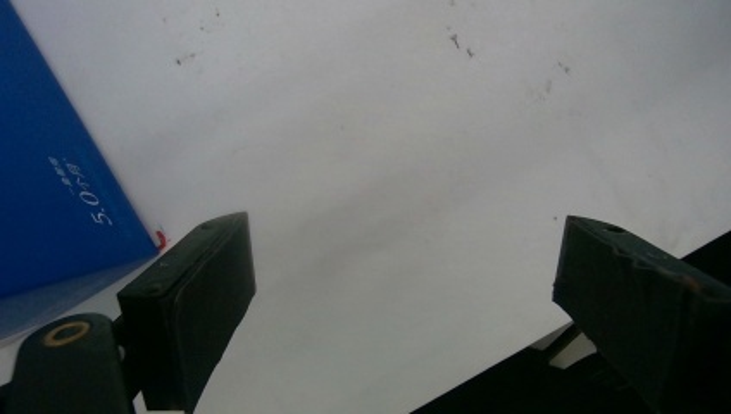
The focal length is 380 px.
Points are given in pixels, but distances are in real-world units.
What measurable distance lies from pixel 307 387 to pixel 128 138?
0.161 m

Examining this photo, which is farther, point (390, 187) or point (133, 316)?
point (390, 187)

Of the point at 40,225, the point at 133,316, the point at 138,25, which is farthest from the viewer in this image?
the point at 138,25

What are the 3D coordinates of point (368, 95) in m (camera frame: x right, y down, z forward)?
(0.001, -0.059, 0.196)

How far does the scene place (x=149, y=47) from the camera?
0.191 meters

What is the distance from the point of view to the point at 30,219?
12.8cm

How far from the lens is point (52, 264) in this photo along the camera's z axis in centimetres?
12.9

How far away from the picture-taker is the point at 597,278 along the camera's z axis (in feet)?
0.267

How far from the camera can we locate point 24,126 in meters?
0.150

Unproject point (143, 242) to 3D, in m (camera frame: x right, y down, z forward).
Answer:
(-0.111, 0.017, 0.186)

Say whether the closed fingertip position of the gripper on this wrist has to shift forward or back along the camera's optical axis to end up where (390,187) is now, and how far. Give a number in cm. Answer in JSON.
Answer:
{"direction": "forward", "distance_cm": 8.5}

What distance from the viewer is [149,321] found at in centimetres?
6.2

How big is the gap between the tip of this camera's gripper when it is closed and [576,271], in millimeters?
48

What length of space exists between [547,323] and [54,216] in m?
0.234

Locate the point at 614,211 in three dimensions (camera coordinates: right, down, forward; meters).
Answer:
(0.136, 0.002, 0.202)

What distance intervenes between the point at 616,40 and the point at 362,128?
0.144 m

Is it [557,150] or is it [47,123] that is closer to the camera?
[47,123]

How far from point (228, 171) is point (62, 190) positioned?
69 mm

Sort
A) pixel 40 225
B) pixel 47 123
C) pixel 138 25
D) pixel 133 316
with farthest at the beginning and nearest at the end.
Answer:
pixel 138 25 > pixel 47 123 > pixel 40 225 > pixel 133 316

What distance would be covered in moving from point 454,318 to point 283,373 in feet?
0.317

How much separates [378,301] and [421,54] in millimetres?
132

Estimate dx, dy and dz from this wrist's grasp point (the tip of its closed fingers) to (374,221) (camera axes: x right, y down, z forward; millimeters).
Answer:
(-5, 0, 85)

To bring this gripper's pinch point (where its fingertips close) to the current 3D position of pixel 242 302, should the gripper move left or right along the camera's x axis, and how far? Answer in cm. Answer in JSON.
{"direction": "left", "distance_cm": 4.1}

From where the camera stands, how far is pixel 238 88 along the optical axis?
0.635 ft

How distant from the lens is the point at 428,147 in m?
0.198

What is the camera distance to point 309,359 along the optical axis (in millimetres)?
201

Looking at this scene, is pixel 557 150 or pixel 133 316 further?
pixel 557 150
